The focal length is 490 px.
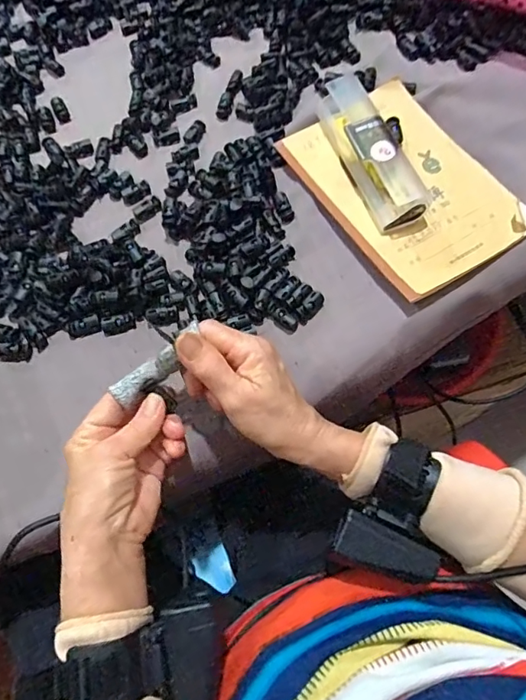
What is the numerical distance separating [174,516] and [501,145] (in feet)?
1.613

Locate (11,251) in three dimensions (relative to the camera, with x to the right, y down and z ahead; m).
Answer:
(-0.223, -0.087, 0.433)

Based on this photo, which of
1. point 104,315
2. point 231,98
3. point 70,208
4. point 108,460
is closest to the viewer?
point 108,460

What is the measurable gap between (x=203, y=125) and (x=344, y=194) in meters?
0.165

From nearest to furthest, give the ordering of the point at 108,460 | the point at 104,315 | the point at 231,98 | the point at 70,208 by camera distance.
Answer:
1. the point at 108,460
2. the point at 104,315
3. the point at 70,208
4. the point at 231,98

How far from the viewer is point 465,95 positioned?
484 mm

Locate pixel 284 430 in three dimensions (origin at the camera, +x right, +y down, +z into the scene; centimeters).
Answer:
(1.4, 5.3, 31.9)

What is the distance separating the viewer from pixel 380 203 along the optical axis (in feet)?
1.430

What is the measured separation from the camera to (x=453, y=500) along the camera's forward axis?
0.312 meters

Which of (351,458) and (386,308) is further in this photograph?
(386,308)

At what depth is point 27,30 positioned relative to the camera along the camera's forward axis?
1.808 feet

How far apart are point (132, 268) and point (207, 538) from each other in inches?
10.66

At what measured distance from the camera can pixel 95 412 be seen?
1.113 ft

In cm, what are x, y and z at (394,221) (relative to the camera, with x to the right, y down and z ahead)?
(11.6, -11.2, 42.7)

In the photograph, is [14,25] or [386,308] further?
[14,25]

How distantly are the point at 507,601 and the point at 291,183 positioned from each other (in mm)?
383

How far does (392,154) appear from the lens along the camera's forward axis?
0.420m

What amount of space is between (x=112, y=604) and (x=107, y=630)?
0.046ft

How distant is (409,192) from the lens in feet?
1.376

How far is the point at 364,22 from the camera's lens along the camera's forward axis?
0.521 metres

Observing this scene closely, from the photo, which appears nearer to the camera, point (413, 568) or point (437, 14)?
point (413, 568)

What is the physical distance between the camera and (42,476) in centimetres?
36.4

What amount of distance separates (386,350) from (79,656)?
300 mm
